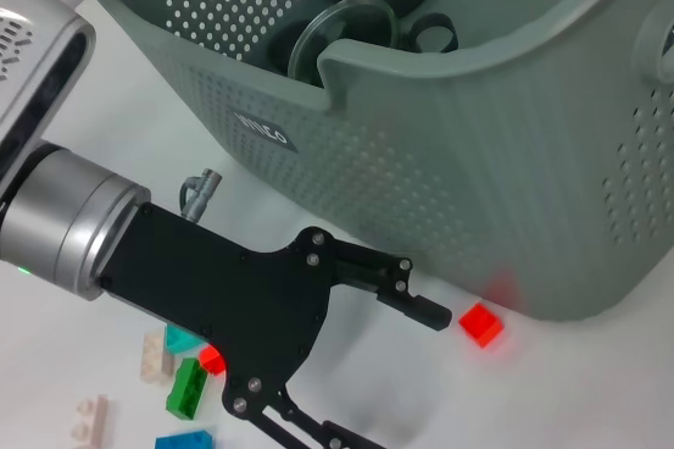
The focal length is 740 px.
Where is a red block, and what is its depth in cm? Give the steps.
Position in the image: (482, 325)
Edges: (469, 336), (492, 313)
Span in pixels = sqrt((492 - 469)^2 + (336 - 313)^2) = 33 px
Physical span ≈ 1.6 cm
Depth = focal length * physical span / span in pixels = 740 * 1.6 / 33 = 35.9 cm
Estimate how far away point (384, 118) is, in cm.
27.9
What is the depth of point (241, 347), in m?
0.294
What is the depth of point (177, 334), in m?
0.456
